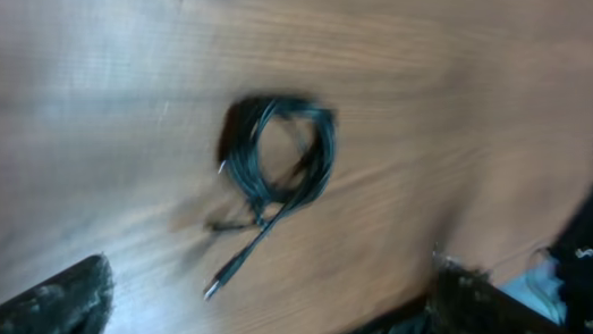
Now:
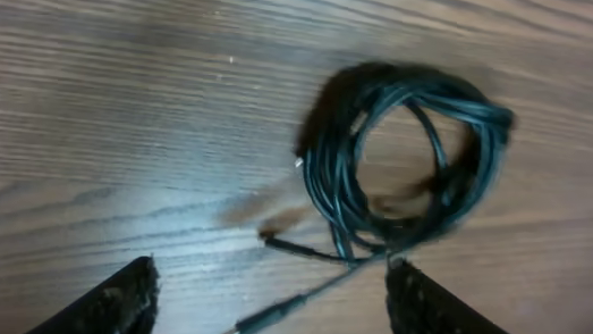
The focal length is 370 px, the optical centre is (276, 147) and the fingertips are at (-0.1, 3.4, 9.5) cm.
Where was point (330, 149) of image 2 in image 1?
[240, 151]
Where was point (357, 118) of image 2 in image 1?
[252, 129]
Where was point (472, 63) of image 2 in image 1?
[306, 85]
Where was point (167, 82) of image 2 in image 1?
[125, 130]
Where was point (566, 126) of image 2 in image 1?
[362, 115]
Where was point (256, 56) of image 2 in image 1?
[182, 99]
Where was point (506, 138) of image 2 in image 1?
[332, 127]
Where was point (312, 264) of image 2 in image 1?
[244, 238]
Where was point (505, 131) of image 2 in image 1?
[331, 123]
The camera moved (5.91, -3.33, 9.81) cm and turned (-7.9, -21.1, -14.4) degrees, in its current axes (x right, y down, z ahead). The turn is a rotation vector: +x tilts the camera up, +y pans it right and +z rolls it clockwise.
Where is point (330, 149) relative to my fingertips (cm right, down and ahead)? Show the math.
Match in image 1: (240, 151)
Lens distortion: small
Corrected for the turn = (240, 151) rotated by (7.9, 21.1, 14.4) degrees = (385, 107)
Shift in x = 385 − 330 = 55 px
Pixels from centre = 385 − 276 = 109 px
Depth = (focal length × move right − pixels from centre × move ahead) / shift = (370 × 5.91 − 109 × 9.81) / 55 = (2186.7 − 1069.29) / 55 = 1117.41 / 55 = 20.3 cm
Right of the camera = (x − centre x) × depth / focal length = (330 − 276) × 20.3 / 370 = 3.0 cm
Down from the camera = (y − centre y) × depth / focal length = (149 − 147) × 20.3 / 370 = 0.1 cm
Offset = (right, down, depth) − fingertips = (3.0, 0.1, 20.3) − (-0.1, 3.4, 9.5) = (3.1, -3.3, 10.8) cm
Between the fingers? no
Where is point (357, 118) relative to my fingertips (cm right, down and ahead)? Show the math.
Match in image 1: (252, 129)
Lens distortion: small
Corrected for the turn = (252, 129) rotated by (7.9, 21.1, 14.4) degrees = (404, 87)
Shift in x = 404 − 357 = 47 px
Pixels from centre = 404 − 276 = 128 px
Depth = (focal length × move right − pixels from centre × move ahead) / shift = (370 × 5.91 − 128 × 9.81) / 47 = (2186.7 − 1255.68) / 47 = 931.02 / 47 = 19.8 cm
Right of the camera = (x − centre x) × depth / focal length = (357 − 276) × 19.8 / 370 = 4.3 cm
Down from the camera = (y − centre y) × depth / focal length = (118 − 147) × 19.8 / 370 = -1.6 cm
Offset = (right, down, depth) − fingertips = (4.3, -1.6, 19.8) − (-0.1, 3.4, 9.5) = (4.4, -5.0, 10.3) cm
Between the fingers? no
